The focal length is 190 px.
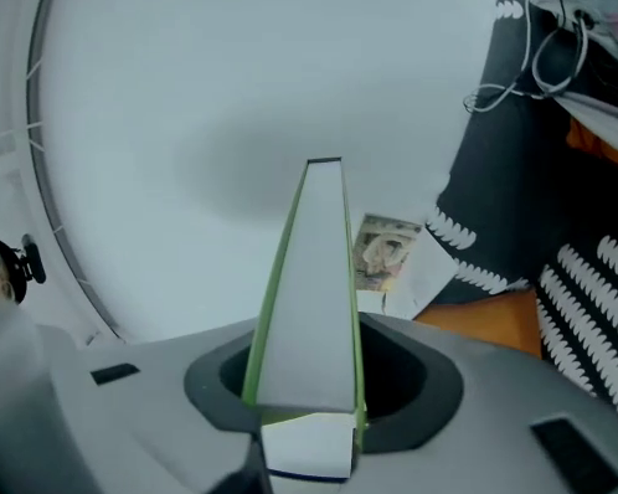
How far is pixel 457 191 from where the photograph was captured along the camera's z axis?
0.989 ft

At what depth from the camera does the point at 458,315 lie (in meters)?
0.323

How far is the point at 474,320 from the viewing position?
0.956 ft

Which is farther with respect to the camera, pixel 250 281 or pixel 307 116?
pixel 250 281

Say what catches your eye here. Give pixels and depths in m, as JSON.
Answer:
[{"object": "pale book", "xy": [386, 251], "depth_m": 0.410}]

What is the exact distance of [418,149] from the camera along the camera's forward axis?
0.984 feet

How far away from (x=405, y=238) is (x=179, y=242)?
662 millimetres

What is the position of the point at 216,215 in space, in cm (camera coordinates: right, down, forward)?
(-24.7, -8.0, 47.1)

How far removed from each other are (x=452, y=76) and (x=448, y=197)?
244 mm

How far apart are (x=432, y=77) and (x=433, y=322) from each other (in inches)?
19.28

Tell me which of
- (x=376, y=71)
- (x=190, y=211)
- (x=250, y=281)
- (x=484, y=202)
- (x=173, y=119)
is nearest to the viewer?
(x=376, y=71)

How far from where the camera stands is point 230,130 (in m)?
0.344

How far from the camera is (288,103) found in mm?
297

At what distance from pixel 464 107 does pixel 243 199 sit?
51.9cm

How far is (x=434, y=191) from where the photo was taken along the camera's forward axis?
1.109 feet

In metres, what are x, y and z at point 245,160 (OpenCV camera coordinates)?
(-0.143, -0.186, 0.377)

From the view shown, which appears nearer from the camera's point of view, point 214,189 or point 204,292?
point 214,189

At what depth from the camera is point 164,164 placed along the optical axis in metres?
0.414
